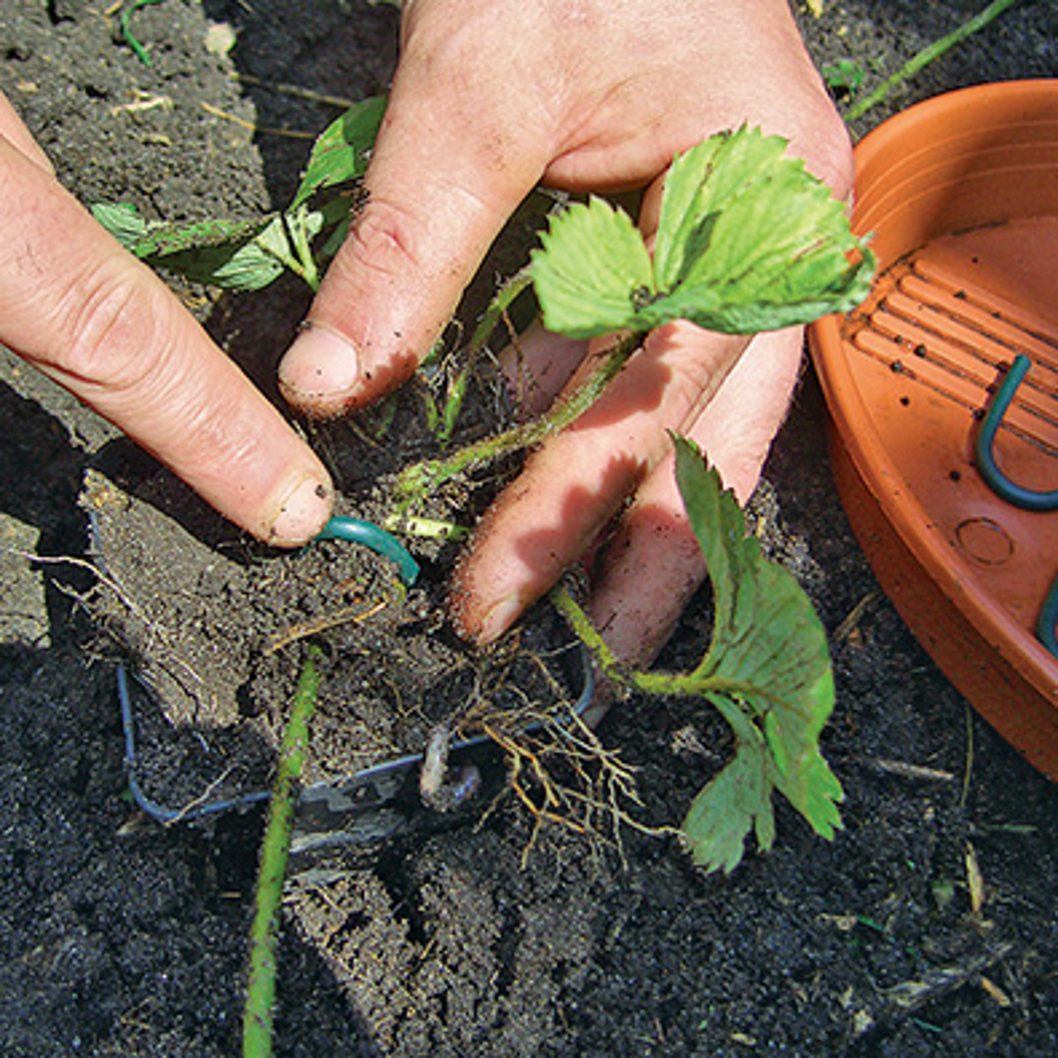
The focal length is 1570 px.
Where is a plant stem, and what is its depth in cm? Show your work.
Location: (520, 432)
Opposite edges: (400, 499), (646, 336)
Span in the image = √((646 − 400)² + (499 − 336)²) = 295 px
Actual span ≈ 5.3 cm
Distance = focal length × actual span / span in the image = 1570 × 5.3 / 295 = 28.2 cm
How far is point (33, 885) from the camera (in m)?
0.29
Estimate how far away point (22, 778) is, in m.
0.30
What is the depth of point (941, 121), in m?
0.37
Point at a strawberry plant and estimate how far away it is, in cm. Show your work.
Location: (593, 293)
Opposite edges: (376, 100), (721, 863)
Span in the image = √((721 − 376)² + (863 − 100)²) = 837 px
Actual span ≈ 12.8 cm
Distance = focal length × actual span / span in the image = 1570 × 12.8 / 837 = 24.0 cm
